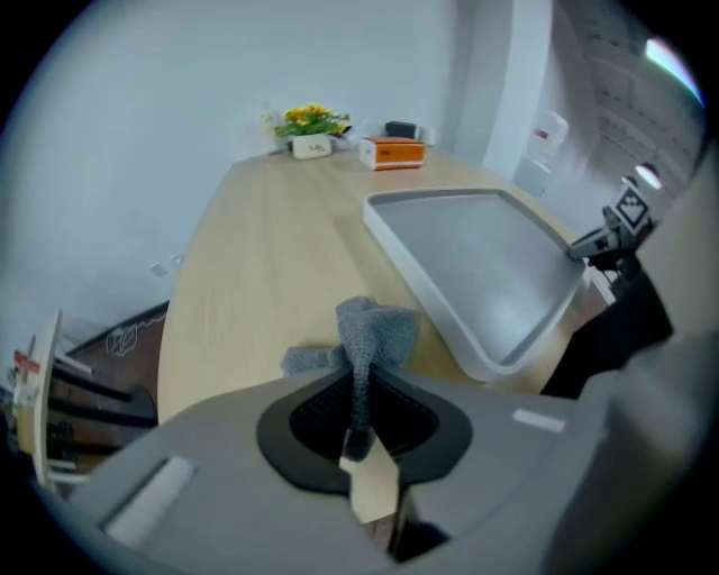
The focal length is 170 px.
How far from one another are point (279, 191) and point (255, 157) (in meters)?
0.494

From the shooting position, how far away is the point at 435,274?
0.176 meters

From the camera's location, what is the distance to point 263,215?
261 millimetres

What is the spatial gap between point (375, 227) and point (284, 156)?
59.2 centimetres

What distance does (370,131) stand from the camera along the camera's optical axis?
56.3 cm

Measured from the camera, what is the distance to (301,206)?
0.274 meters

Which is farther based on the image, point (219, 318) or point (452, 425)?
point (219, 318)

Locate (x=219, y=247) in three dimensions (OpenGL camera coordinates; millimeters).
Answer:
(-214, 57, -213)

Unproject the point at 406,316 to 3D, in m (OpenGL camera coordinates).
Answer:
(0.034, -0.023, -0.121)

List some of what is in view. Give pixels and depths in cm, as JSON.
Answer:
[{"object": "tray", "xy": [484, 263], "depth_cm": 18.7}, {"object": "cloth", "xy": [367, 338], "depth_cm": 10.8}]

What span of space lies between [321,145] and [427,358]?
0.625 metres

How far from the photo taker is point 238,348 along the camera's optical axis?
13.1 centimetres

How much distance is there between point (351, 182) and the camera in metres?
0.337

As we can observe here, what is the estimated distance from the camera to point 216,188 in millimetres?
572

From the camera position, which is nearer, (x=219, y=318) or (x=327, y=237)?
(x=219, y=318)

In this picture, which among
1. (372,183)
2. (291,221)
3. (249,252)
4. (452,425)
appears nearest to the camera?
(452,425)

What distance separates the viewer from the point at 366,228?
0.234 m

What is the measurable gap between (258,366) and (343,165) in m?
0.499
